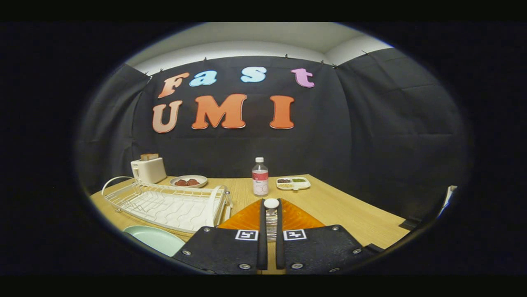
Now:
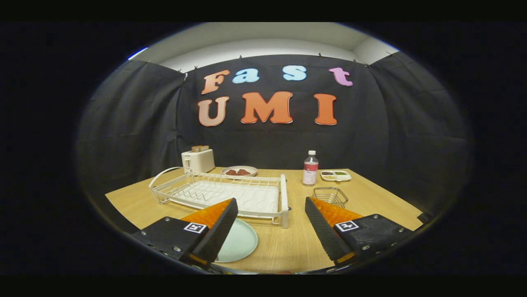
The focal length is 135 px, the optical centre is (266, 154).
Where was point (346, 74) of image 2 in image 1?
[309, 75]
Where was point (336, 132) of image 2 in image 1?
[293, 136]
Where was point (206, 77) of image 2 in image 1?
[166, 80]
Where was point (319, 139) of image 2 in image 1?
[274, 144]
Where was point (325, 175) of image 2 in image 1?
[281, 183]
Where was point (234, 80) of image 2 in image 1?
[191, 83]
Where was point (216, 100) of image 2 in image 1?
[170, 104]
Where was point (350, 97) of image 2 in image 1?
[310, 99]
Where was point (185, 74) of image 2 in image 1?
[150, 77]
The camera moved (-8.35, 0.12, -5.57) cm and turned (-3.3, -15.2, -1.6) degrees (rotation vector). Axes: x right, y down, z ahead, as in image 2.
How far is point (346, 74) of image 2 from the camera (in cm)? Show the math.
In image 1: (309, 75)
Lens distortion: too large to triangulate
Estimated depth ≈ 71.9 cm
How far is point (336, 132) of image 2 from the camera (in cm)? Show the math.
In image 1: (293, 136)
Lens distortion: too large to triangulate
Estimated depth ≈ 80.9 cm
